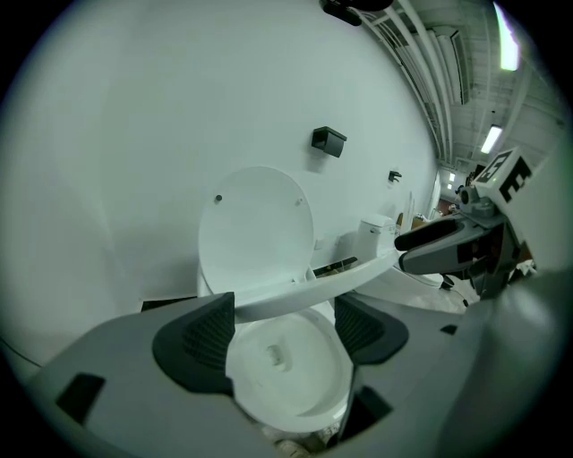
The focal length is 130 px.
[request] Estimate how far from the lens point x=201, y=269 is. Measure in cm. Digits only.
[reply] 31.5
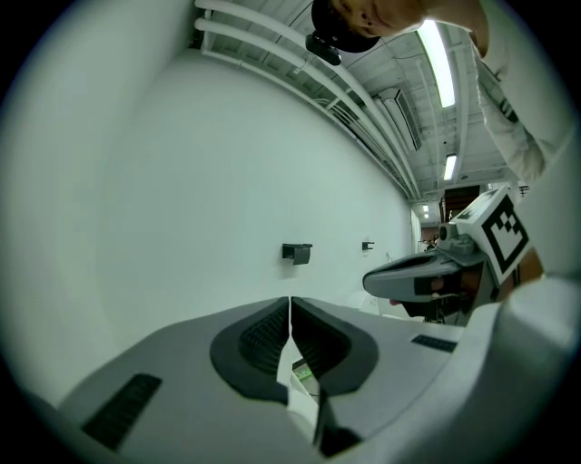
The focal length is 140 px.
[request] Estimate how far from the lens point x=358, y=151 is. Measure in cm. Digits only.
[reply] 157.7
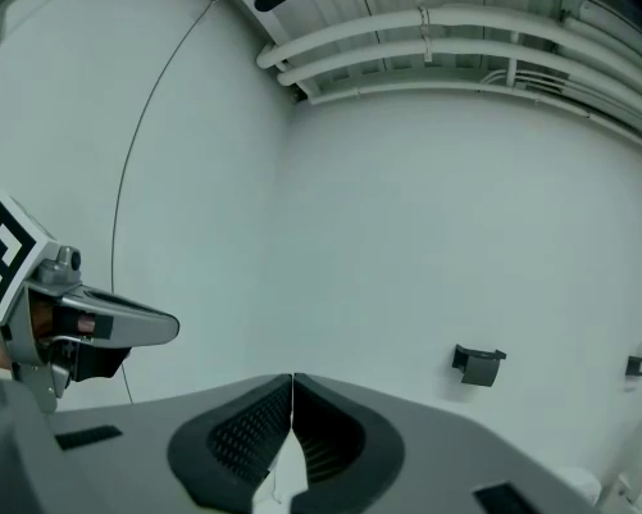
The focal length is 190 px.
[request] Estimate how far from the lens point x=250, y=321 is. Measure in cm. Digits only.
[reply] 104.3
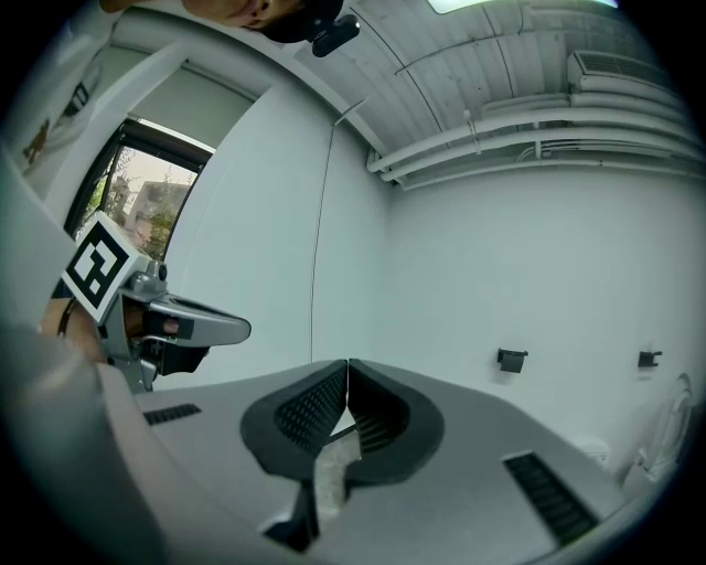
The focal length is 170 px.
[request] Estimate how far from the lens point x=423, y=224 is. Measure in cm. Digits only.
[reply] 149.3
